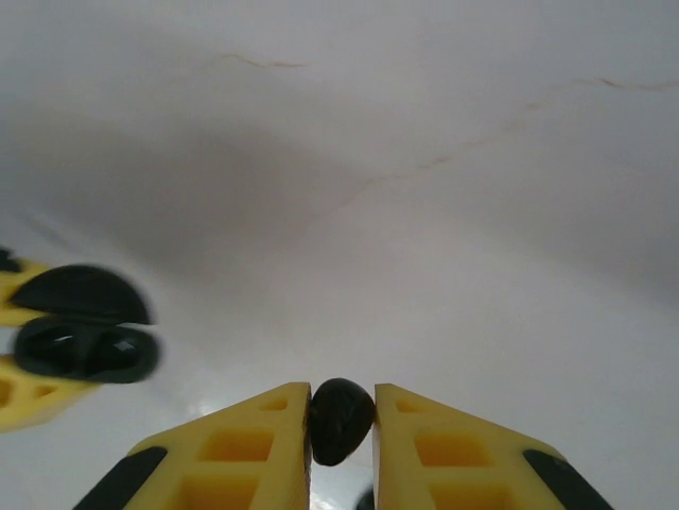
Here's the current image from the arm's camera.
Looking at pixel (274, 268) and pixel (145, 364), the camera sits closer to pixel (145, 364).
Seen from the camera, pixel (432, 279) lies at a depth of 9.4 inches.
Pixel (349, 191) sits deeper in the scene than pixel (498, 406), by 1.9 inches.
